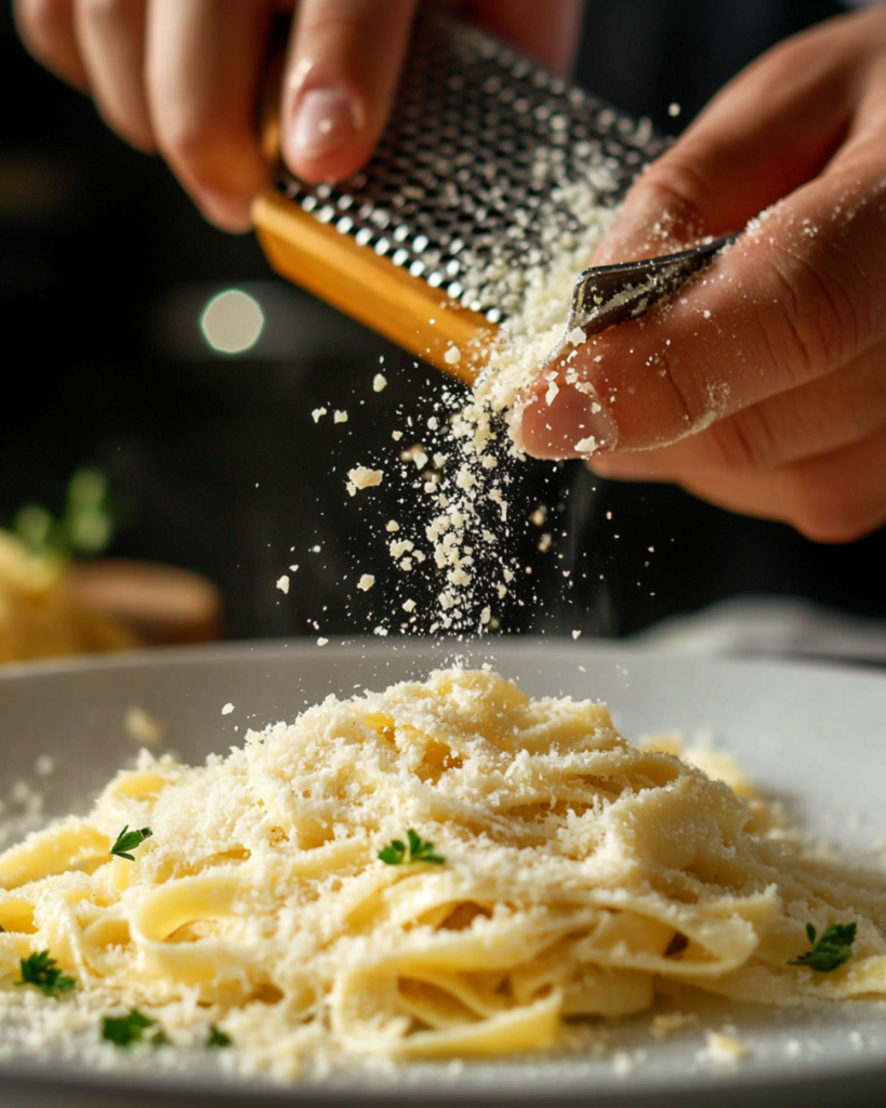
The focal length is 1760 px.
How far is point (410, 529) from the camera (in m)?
0.301
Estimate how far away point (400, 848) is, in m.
0.271
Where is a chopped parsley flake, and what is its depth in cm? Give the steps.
Pixel: (828, 948)
Edge pixels: (789, 965), (855, 927)
Size in the image = sqrt((855 - 789)^2 + (965 - 927)^2) = 76 px
Actual size: about 1.2 cm
Distance from the camera = focal length * actual size / size in the image = 1760 * 1.2 / 76 = 27.8 cm
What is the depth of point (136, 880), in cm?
28.9
